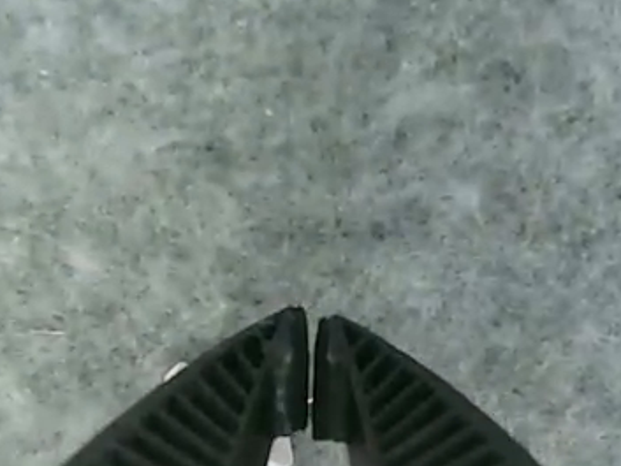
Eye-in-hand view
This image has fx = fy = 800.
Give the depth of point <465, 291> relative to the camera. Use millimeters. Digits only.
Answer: 138
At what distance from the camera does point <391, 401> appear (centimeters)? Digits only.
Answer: 10.7
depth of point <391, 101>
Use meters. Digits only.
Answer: 0.133
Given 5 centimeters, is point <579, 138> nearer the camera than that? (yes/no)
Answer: no
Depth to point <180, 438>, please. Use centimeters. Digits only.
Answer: 9.9
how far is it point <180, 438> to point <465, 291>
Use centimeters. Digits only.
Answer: 6.0
